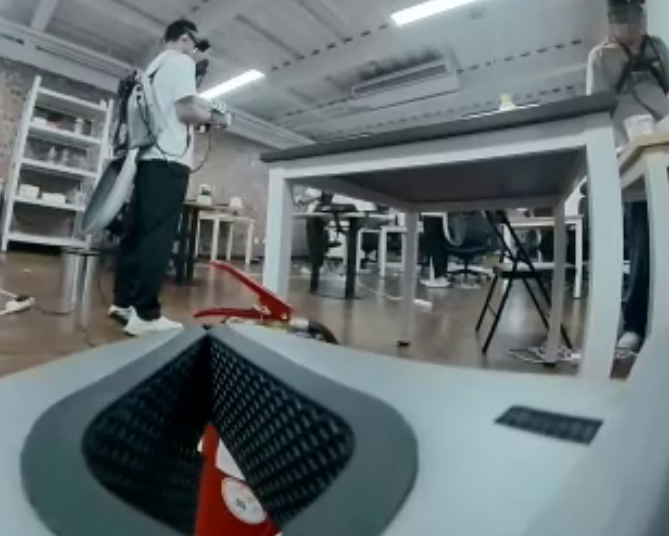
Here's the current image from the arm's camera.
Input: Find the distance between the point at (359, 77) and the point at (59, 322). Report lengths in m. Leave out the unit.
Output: 4.97
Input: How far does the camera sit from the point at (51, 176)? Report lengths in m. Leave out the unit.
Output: 2.85
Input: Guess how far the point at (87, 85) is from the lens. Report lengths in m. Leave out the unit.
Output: 3.01
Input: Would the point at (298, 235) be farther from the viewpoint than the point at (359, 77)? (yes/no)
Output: Yes.
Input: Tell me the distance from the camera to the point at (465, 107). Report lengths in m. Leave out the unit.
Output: 5.81
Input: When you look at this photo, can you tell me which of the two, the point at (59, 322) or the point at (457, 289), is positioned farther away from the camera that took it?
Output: point at (457, 289)
